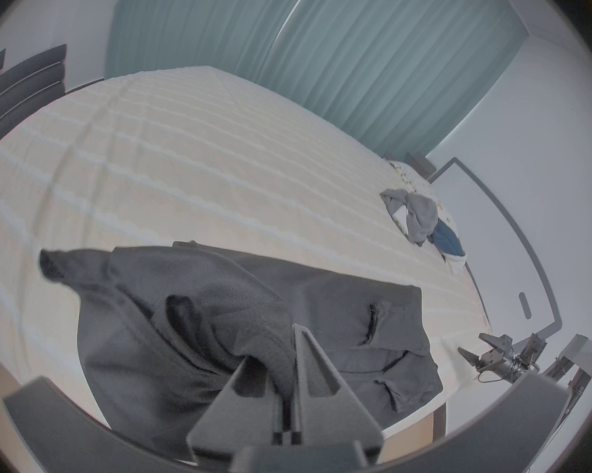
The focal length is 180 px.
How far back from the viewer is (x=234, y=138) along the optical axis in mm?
352

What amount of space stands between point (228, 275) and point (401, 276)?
1.288ft

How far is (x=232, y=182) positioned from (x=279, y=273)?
0.561ft

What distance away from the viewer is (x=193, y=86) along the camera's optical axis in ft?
1.48

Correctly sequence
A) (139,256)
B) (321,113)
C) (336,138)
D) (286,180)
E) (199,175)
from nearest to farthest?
(139,256) → (199,175) → (286,180) → (336,138) → (321,113)

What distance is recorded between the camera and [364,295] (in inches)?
10.40

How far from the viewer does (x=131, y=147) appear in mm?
198

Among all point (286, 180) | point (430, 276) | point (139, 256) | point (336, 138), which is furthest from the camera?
point (336, 138)

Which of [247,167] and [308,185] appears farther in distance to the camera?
[308,185]

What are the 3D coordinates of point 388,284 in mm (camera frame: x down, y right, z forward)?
(91, 178, 311)

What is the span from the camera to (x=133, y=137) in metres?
0.21

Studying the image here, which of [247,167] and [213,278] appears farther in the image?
[247,167]

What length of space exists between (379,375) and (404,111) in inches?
71.64

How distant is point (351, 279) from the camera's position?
27.0 centimetres

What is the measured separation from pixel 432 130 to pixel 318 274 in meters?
1.98

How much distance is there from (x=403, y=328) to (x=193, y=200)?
391mm

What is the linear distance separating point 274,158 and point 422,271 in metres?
0.52

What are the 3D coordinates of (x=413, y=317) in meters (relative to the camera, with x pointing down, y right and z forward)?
(0.156, 0.230, 0.289)

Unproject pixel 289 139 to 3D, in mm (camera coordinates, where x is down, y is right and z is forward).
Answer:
(-293, -19, 495)

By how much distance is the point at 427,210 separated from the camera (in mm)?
526

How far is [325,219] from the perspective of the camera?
0.34 metres

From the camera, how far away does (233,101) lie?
1.647 feet

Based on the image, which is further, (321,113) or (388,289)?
(321,113)
